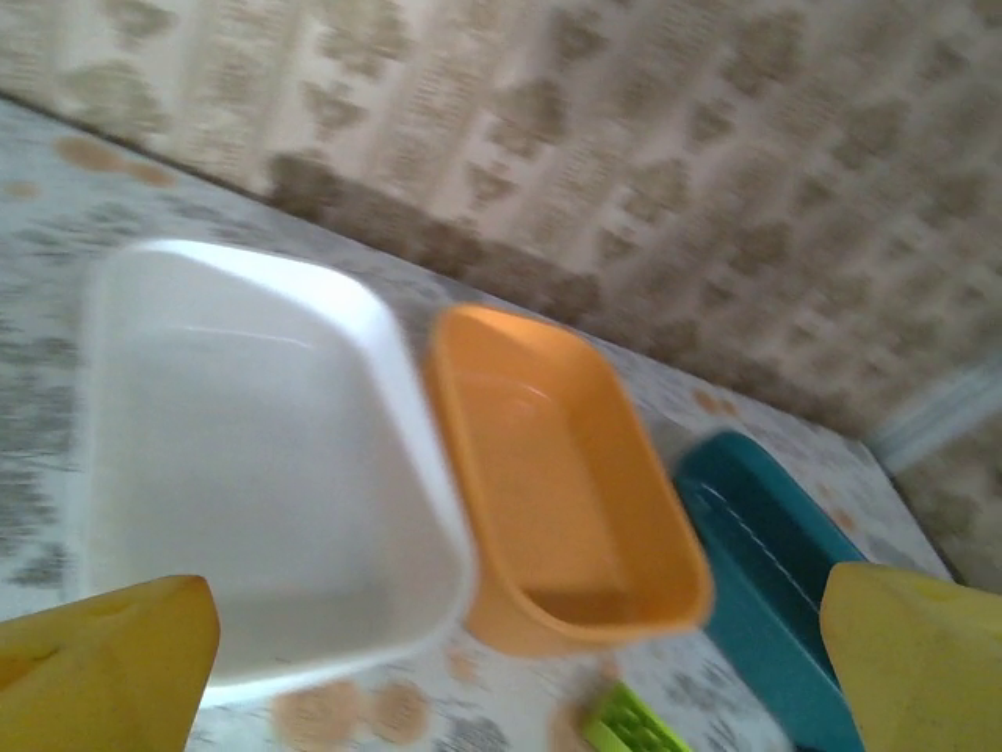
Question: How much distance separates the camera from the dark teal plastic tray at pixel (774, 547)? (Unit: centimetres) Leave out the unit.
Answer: 54.0

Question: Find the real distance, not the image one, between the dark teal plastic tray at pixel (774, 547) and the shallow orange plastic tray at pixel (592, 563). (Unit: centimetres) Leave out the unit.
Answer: 21.4

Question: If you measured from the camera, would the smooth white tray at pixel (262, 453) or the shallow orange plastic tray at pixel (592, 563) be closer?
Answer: smooth white tray

